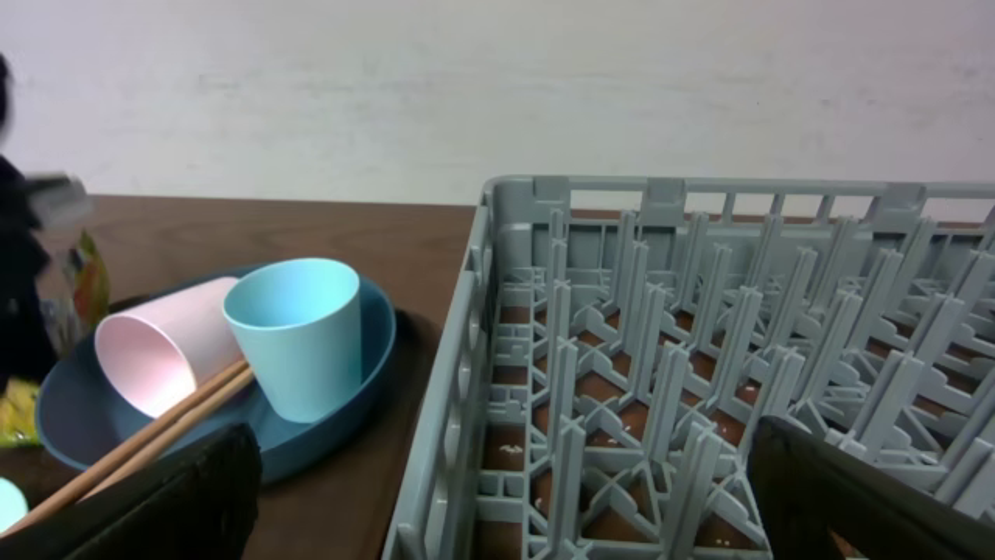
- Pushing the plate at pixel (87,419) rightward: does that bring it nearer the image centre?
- yes
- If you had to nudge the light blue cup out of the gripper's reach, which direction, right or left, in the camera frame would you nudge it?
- left
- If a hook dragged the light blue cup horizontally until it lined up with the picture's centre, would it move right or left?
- right
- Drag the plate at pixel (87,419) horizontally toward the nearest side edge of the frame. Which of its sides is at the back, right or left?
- right
